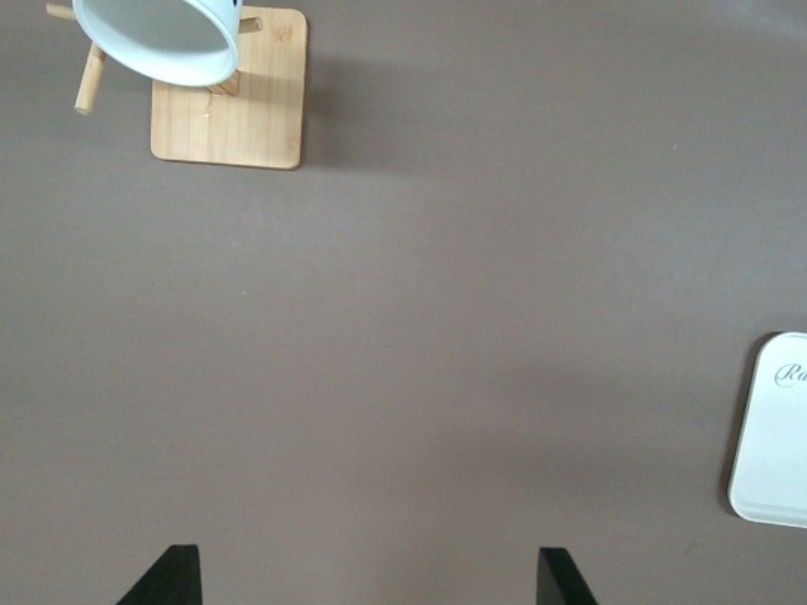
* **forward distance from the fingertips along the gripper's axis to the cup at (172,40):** 0.25 meters
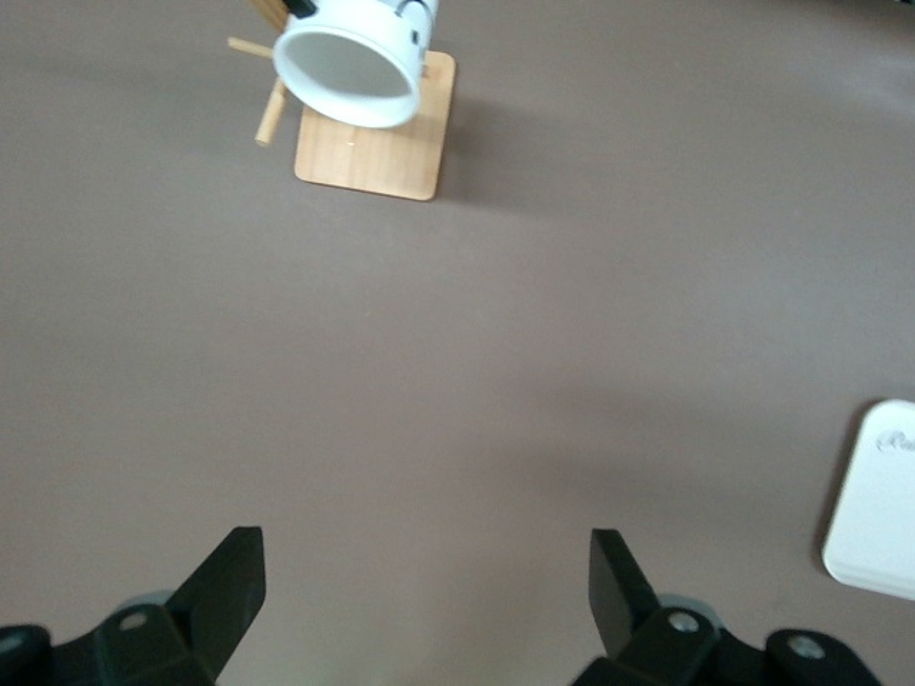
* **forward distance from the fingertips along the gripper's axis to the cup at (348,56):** 0.22 meters
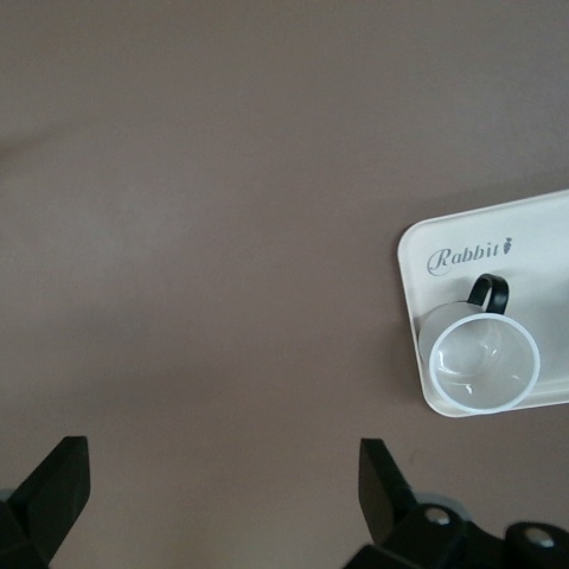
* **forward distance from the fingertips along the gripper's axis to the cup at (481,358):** 0.33 meters
